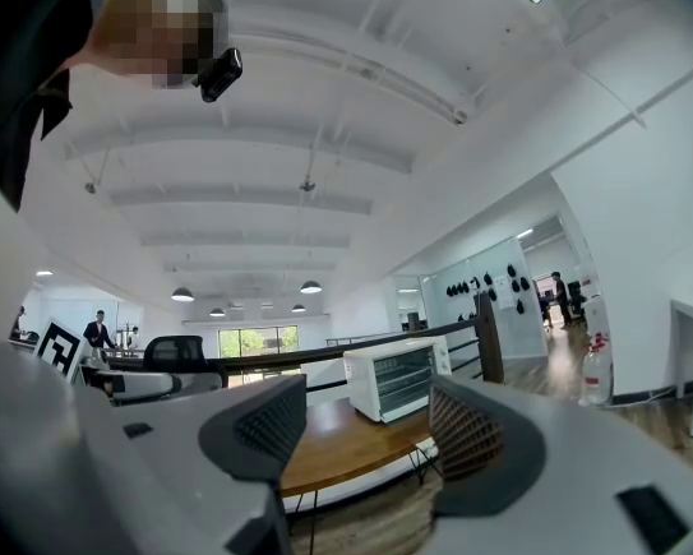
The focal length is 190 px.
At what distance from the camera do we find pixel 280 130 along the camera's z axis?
2192 mm

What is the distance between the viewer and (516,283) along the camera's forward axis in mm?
2876

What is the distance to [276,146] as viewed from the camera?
221.6 cm

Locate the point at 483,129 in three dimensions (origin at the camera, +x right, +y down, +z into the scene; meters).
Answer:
(1.578, -1.786, 1.629)

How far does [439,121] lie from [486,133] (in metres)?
0.750

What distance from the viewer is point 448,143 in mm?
2149

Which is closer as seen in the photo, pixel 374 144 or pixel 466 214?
pixel 466 214

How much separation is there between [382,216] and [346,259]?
1.989 m

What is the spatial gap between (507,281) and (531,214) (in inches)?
53.01

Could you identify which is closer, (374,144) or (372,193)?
(374,144)

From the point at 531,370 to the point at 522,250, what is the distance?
2170mm

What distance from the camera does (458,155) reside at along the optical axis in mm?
2015

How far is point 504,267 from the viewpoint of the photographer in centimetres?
309.7

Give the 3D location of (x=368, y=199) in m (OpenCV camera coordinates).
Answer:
(0.438, -1.638, 3.864)

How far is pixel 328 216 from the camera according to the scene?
4141 millimetres

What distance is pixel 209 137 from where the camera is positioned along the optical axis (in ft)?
6.067

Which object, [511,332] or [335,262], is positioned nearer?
[511,332]

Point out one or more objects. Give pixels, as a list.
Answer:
- oven [397,380]
